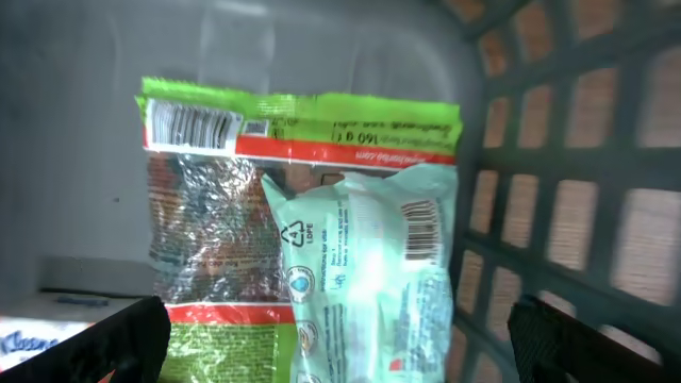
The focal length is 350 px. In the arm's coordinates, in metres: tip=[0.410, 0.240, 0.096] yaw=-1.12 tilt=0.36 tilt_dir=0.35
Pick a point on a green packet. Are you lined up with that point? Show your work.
Green packet: at (214, 225)
Where the gripper would land: (333, 244)
Error right in the picture: about -0.054 m
Error up in the picture: about 0.012 m
Picture right, in the arm's axes = (cos(yaw), sin(yaw)) = (cos(-1.12), sin(-1.12)) = (0.436, -0.900)
Picture up, in the arm's axes = (-sin(yaw), cos(yaw)) = (0.900, 0.436)
Move = error right * picture right + error up * picture up = -0.054 * (0.436, -0.900) + 0.012 * (0.900, 0.436) = (-0.013, 0.054) m
Goal = tip + move = (0.410, 0.240) + (-0.013, 0.054) = (0.397, 0.294) m
Length of the move = sqrt((-0.013)^2 + 0.054^2) = 0.056 m
Lined up (within 0.02 m)? 0.056 >= 0.02, so no
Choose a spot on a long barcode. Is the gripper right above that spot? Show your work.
Long barcode: at (193, 128)
Where the gripper would land: (333, 244)
Error right in the picture: about -0.062 m
Error up in the picture: about 0.055 m
Picture right, in the arm's axes = (cos(yaw), sin(yaw)) = (cos(-1.12), sin(-1.12)) = (0.436, -0.900)
Picture up, in the arm's axes = (-sin(yaw), cos(yaw)) = (0.900, 0.436)
Move = error right * picture right + error up * picture up = -0.062 * (0.436, -0.900) + 0.055 * (0.900, 0.436) = (0.022, 0.080) m
Goal = tip + move = (0.410, 0.240) + (0.022, 0.080) = (0.432, 0.320) m
Length of the move = sqrt(0.022^2 + 0.080^2) = 0.083 m
Lined up (within 0.02 m)? 0.083 >= 0.02, so no
